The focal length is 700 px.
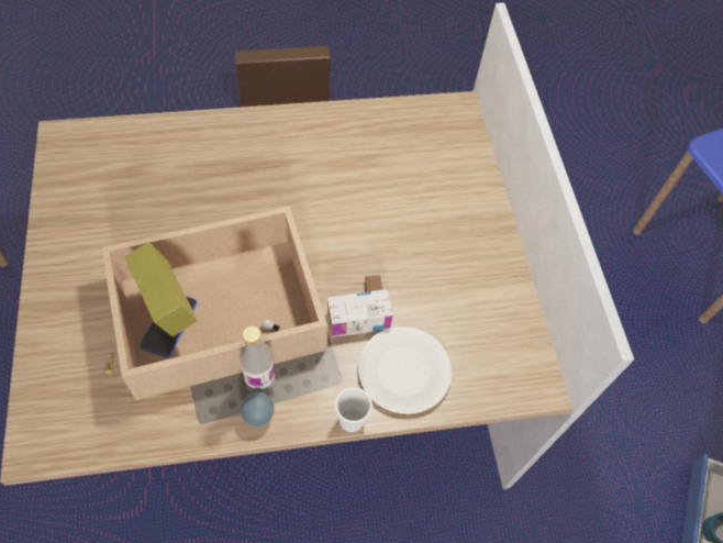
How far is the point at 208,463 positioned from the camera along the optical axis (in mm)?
2008

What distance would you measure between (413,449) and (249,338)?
0.968 m

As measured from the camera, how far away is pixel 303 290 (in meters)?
1.539

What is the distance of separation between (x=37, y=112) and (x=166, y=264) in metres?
1.552

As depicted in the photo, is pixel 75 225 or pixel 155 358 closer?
pixel 155 358

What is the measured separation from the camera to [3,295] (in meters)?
2.245

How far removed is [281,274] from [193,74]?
1.506m

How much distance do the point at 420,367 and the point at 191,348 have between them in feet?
1.588

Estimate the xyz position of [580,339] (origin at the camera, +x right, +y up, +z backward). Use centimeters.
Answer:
(43.3, -13.4, -138.7)

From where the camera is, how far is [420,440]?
2.075 meters

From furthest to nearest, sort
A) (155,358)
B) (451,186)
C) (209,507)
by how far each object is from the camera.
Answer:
(209,507) → (451,186) → (155,358)

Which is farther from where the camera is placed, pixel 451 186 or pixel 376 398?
pixel 451 186

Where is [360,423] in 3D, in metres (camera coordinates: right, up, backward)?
(-0.001, -0.294, -1.358)

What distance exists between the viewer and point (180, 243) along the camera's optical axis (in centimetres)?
151.0

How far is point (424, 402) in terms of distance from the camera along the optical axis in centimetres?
143.8

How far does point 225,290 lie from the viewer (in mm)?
1557

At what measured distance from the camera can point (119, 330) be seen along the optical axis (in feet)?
4.489
